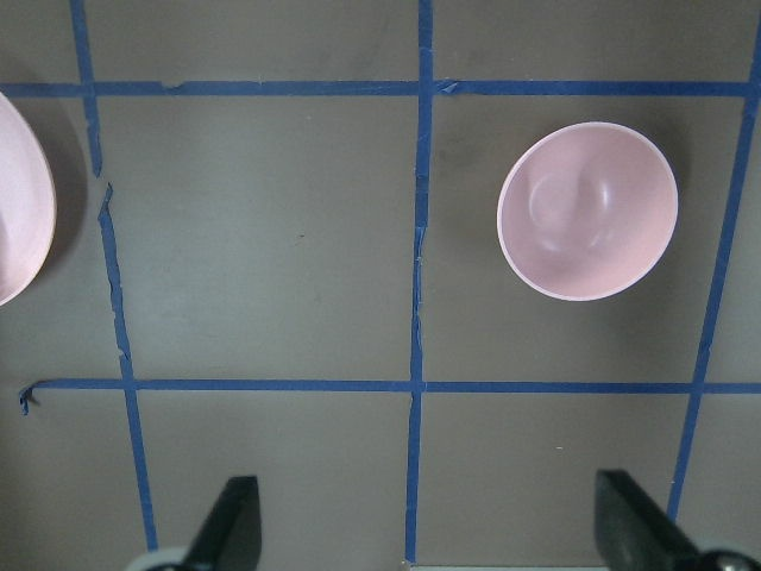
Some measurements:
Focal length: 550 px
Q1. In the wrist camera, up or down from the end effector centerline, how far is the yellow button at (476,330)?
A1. I'd need a view that shows the yellow button, and this one doesn't.

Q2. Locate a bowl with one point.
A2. (587,211)

